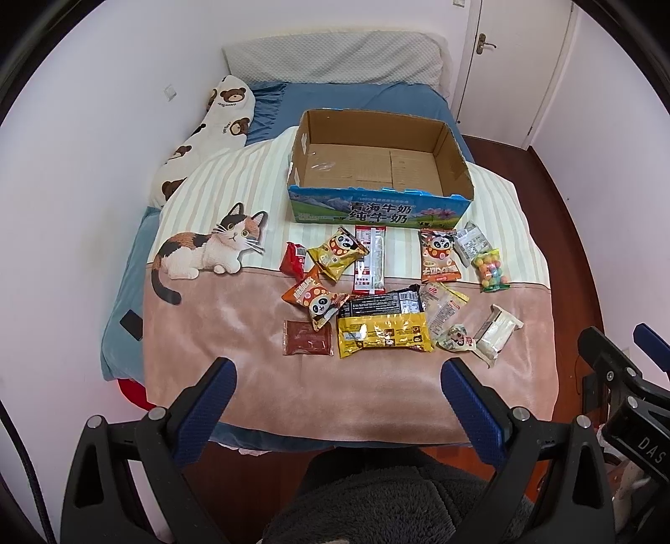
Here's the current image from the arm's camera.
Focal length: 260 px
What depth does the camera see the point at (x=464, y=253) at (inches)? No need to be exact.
That's 19 in.

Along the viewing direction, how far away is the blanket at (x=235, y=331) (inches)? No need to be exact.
Somewhere near 18 in.

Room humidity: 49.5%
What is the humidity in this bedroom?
The humidity in the bedroom is 49.5%.

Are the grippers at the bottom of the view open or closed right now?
Both grippers are open, with their jaws spread apart.

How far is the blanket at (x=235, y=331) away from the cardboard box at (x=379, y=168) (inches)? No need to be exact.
Around 19 in.

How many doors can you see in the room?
There is one door.

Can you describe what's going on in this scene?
A robot with two black grippers faces a bed in a small white-walled room. An empty cardboard box sits on the bed, with a scattering of packaged snacks in front of it. The bedding is striped and pinkish-brown with a calico cat design, and there is a closed white door at the back.

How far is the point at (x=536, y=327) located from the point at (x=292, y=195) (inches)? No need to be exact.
Just about 22 in.

